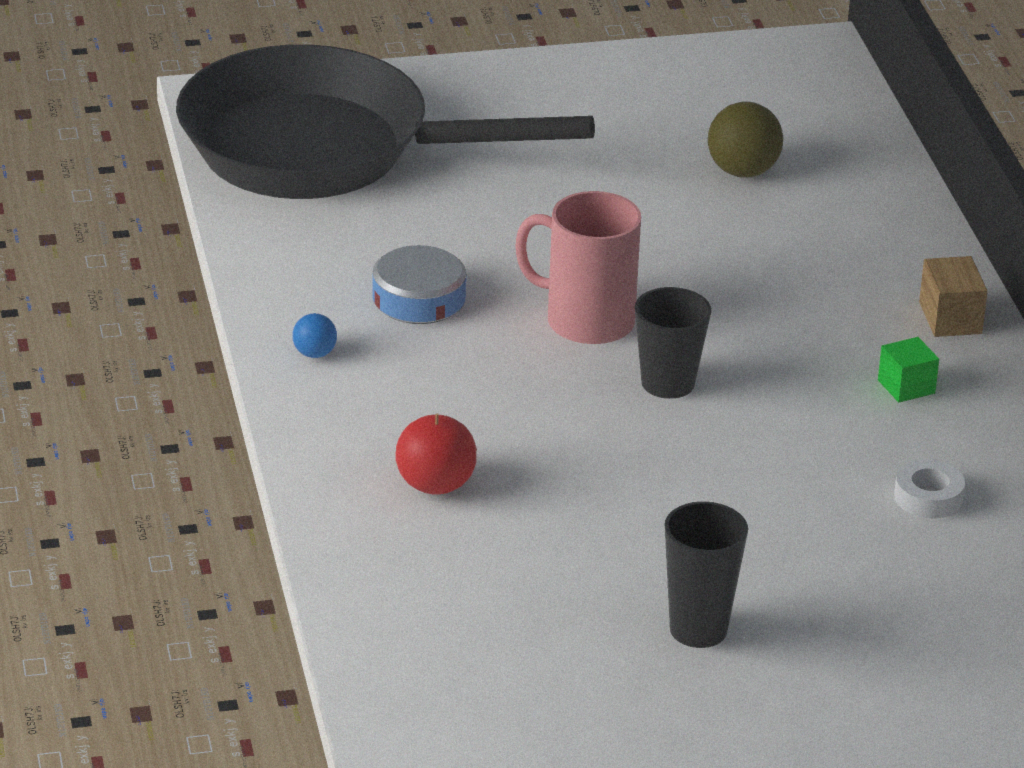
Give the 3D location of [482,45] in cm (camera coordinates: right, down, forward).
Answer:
(-4.5, -51.2, 547.3)

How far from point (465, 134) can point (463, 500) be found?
52.3 centimetres

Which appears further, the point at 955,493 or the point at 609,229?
the point at 609,229

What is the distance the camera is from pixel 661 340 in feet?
10.30

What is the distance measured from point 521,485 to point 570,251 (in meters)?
0.24

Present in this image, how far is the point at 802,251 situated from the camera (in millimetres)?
3384

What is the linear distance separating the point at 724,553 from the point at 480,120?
75.2cm

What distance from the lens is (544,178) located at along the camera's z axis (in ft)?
11.40

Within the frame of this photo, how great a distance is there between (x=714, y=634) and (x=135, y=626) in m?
1.55

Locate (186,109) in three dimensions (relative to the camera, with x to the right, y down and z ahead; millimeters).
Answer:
(-314, -265, 3493)

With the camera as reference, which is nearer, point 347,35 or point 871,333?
point 871,333

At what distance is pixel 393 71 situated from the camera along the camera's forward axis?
3.55 metres

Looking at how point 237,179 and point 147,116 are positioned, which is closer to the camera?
point 237,179

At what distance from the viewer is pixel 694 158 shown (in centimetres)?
351.4

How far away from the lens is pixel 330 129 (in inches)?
138.98

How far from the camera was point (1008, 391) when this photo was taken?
320.7cm

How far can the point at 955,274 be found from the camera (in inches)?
128.78
